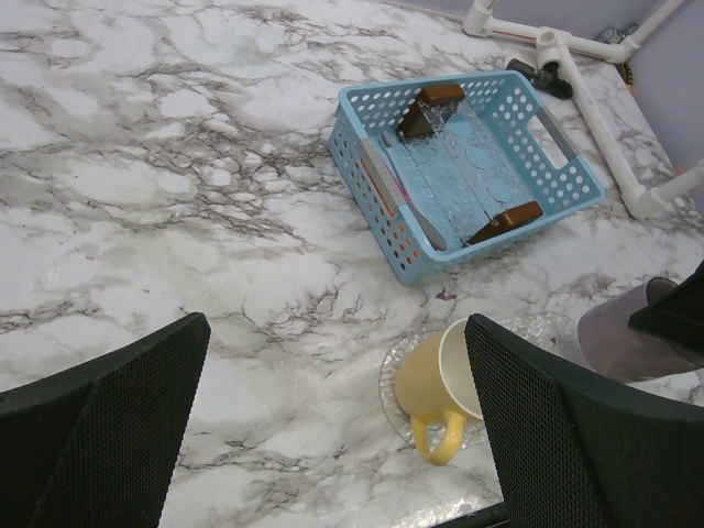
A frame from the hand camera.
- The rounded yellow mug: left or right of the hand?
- Right
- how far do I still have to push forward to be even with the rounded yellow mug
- 2.3 inches
